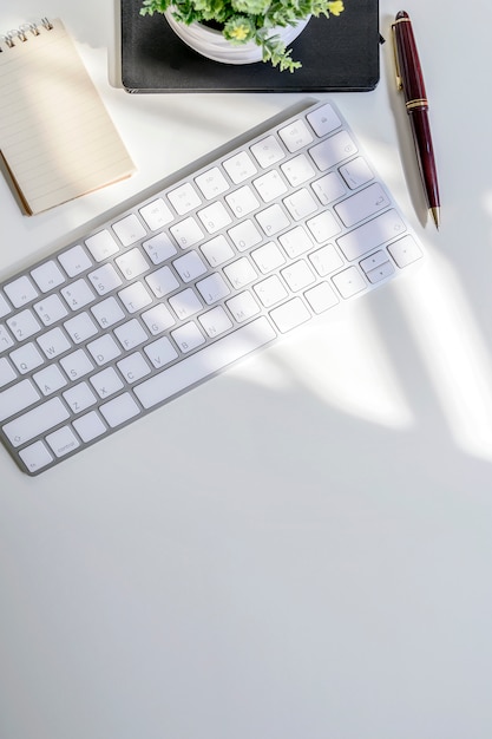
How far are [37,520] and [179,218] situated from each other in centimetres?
30

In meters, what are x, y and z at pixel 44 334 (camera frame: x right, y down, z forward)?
(-0.18, -0.03, 0.75)

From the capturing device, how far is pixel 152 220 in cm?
74

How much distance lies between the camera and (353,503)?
776 mm

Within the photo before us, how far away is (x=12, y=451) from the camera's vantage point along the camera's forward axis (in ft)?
2.51

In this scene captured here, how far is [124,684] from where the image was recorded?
79 centimetres

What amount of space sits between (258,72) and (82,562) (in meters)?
0.47

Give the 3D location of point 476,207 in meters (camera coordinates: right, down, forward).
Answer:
(0.20, -0.14, 0.75)

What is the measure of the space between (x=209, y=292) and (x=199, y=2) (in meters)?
0.25

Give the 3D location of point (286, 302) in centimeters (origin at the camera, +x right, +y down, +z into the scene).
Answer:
(4, -6, 74)

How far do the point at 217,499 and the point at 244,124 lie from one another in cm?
34

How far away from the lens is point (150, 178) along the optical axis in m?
0.75

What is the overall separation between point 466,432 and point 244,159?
1.03ft

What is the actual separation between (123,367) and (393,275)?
252 millimetres

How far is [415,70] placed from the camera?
28.6 inches

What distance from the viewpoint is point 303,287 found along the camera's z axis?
74cm

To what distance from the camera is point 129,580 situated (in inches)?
30.9

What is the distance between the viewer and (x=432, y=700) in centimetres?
79
